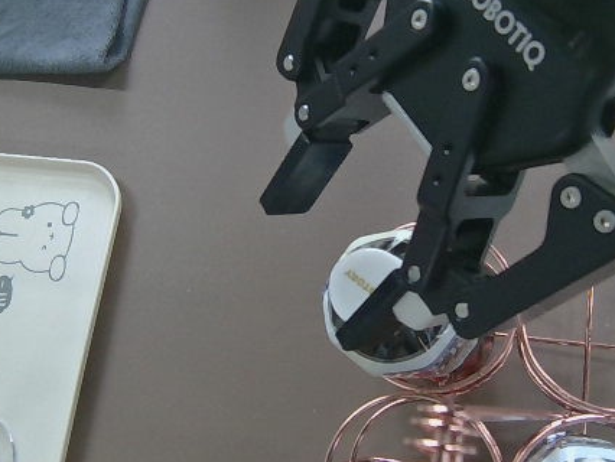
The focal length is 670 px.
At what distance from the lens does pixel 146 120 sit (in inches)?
20.48

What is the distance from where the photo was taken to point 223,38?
53.0 centimetres

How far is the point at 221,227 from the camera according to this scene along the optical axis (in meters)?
0.49

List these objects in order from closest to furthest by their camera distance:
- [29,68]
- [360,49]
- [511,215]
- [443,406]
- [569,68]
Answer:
[569,68]
[360,49]
[443,406]
[511,215]
[29,68]

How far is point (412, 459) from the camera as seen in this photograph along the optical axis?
0.42 meters

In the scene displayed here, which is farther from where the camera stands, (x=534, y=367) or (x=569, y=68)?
(x=534, y=367)

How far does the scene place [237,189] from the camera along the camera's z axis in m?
0.49

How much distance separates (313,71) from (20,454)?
0.37 metres

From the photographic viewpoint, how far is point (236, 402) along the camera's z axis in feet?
1.49

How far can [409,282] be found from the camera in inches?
7.67

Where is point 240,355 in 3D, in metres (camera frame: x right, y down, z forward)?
(-0.046, 0.085, 0.461)

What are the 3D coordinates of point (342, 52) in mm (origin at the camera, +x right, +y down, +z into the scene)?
(12, -61, 231)

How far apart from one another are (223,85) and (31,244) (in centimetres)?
18.4

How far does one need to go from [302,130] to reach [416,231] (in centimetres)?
6.3

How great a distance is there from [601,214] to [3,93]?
51.2 centimetres

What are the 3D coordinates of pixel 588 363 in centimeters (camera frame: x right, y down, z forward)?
(18.1, 8.5, 42.1)

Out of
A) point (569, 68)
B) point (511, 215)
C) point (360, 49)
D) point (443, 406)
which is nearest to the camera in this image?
point (569, 68)

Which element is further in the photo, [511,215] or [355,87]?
[511,215]

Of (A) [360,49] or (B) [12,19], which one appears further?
(B) [12,19]

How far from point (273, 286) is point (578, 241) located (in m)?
0.33

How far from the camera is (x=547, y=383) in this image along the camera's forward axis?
1.377ft

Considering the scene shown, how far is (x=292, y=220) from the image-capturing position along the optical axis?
0.48 metres
